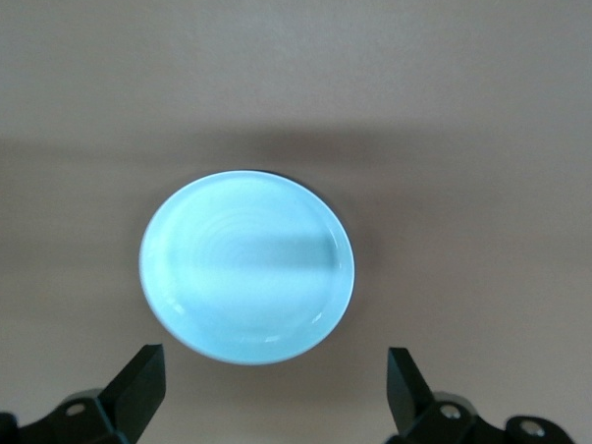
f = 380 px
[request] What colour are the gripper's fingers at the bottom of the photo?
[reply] The gripper's fingers are black.
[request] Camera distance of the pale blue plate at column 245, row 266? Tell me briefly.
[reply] About 348 mm from the camera.
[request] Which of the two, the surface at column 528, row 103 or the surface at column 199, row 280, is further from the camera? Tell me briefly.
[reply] The surface at column 199, row 280, it's more distant.
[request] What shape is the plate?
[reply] The plate is round.
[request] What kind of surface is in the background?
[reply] A plain, greyish-beige surface
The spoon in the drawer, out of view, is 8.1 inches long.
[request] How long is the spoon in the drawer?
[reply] 8.1 inches
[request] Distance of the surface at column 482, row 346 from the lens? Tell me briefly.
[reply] Close to 371 mm.
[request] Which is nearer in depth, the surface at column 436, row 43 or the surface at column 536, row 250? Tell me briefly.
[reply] That's the surface at column 436, row 43.
